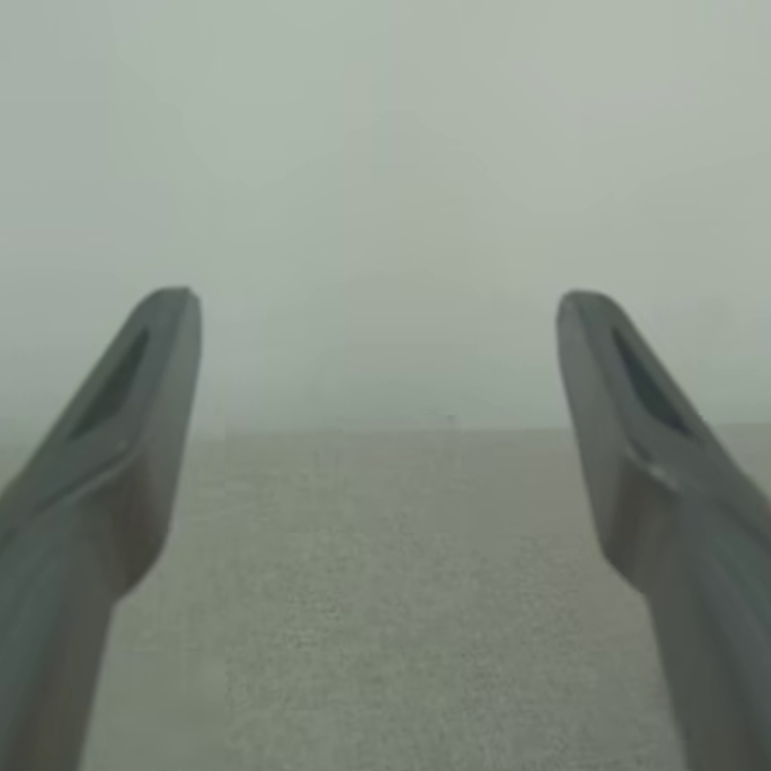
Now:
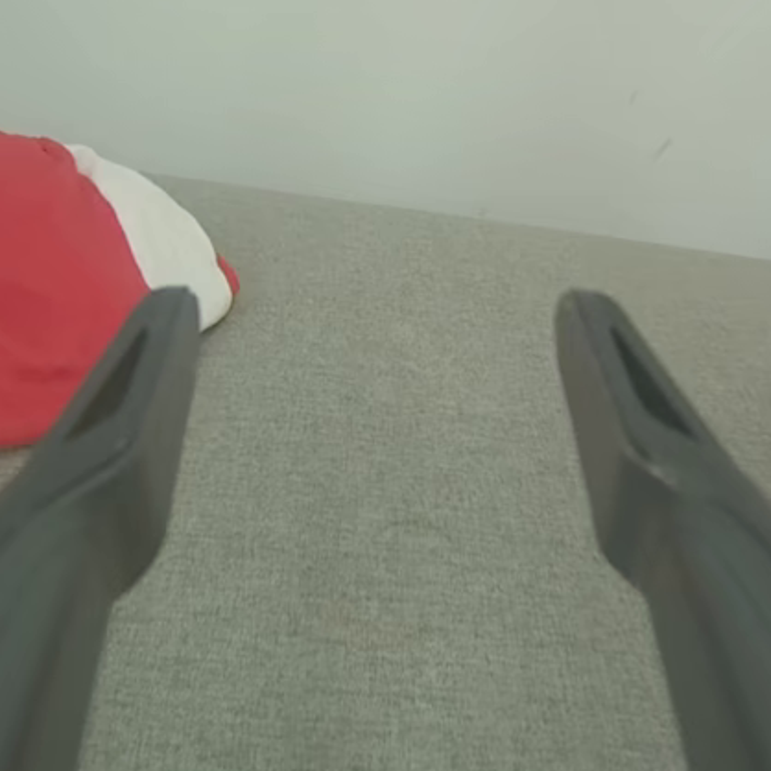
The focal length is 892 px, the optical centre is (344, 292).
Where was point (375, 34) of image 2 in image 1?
[181, 224]
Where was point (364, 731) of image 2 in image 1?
out of view
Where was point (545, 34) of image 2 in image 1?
[364, 204]
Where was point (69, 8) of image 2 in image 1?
out of view
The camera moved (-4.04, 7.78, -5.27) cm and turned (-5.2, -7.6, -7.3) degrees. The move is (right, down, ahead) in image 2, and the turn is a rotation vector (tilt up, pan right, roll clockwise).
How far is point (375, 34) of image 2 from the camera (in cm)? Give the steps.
Same point in image 1: (181, 224)
Lens distortion: small
Without the rotation = (181, 224) rotated by (5.2, 7.6, 7.3) degrees = (315, 131)
Parallax in y = 131 - 34 = 97 px
Pixels from centre = 131 - 292 = -161 px
Depth = (focal length × move down - pixels from centre × move ahead) / parallax = (892 × 7.78 - (-161) × (-5.27)) / 97 = (6939.76 - 848.47) / 97 = 6091.29 / 97 = 62.8 cm
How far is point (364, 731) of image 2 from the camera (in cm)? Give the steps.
Same point in image 1: out of view, so can't triangulate
Estimated depth ≈ 21.4 cm
